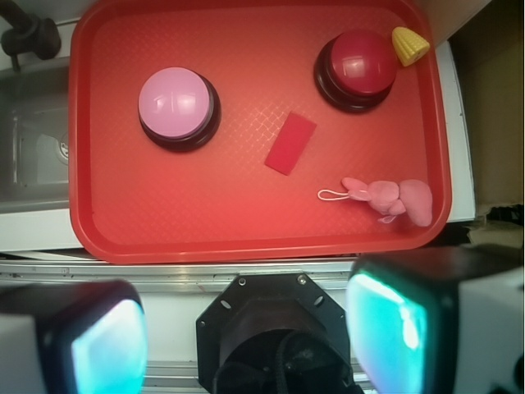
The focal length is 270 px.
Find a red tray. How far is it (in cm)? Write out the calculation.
Pixel: (107, 238)
Endpoints: (69, 132), (445, 132)
Size in pixels = 445 - 69 = 376 px
True size ~ 41.4 cm
Depth = focal length * true size / size in pixels = 270 * 41.4 / 376 = 29.7 cm
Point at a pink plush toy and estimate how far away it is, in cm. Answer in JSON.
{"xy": [390, 199], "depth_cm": 26.5}
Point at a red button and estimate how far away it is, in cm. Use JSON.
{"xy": [357, 66], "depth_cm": 26.5}
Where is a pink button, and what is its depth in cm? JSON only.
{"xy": [175, 103], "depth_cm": 26.5}
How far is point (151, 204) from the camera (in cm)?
29.3
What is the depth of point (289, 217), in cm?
29.4
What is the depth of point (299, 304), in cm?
26.1
